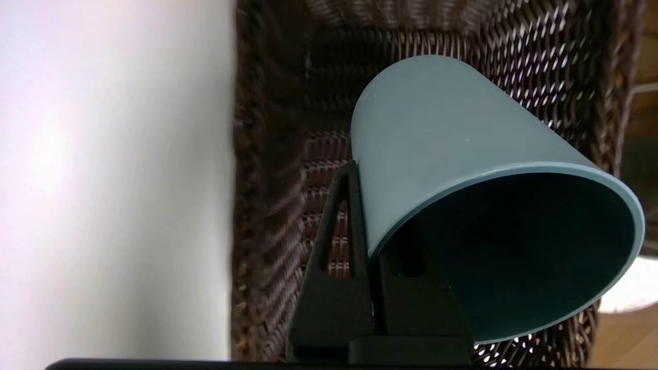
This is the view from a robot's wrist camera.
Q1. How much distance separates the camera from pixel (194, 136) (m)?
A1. 0.26 m

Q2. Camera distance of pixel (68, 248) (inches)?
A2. 10 in

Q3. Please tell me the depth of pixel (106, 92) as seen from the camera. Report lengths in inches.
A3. 10 in

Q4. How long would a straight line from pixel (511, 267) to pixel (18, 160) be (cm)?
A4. 33 cm

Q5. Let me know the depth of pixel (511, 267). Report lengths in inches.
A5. 5 in

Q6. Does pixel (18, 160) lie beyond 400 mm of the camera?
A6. no

